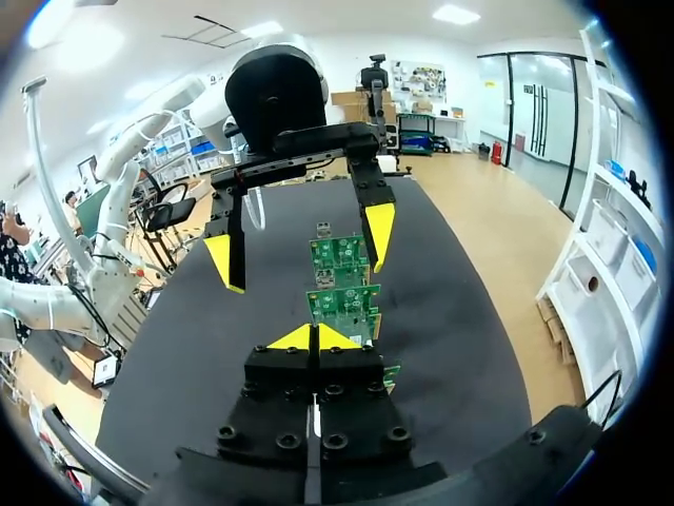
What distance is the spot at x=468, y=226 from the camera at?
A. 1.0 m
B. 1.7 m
B. 1.7 m
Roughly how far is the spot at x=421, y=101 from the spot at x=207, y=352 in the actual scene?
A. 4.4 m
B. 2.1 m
A. 4.4 m
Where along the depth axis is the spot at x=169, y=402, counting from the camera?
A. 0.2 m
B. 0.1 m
A. 0.2 m
